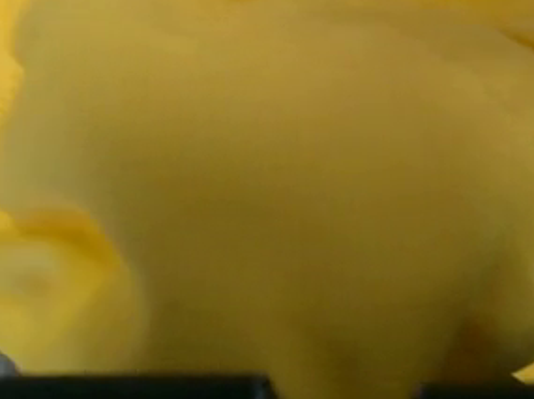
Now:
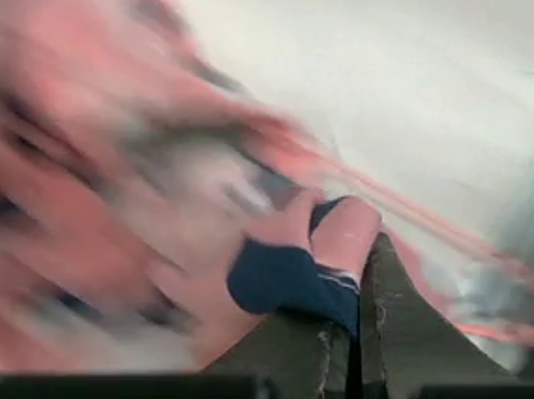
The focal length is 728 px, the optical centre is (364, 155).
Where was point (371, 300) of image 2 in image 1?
on the gripper
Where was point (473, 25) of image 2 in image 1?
out of view
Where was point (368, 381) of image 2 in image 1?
on the gripper
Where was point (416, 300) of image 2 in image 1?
on the gripper
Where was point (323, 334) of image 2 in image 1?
on the gripper
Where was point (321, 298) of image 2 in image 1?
on the gripper
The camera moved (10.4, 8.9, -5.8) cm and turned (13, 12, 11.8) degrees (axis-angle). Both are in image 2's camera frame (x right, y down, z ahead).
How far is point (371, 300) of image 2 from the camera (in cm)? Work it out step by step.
Same point in image 1: it moves with the camera, so can't triangulate
Depth by eye ≈ 10.4 cm
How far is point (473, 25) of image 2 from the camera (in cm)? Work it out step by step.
Same point in image 1: out of view, so can't triangulate
Depth by eye ≈ 46.9 cm
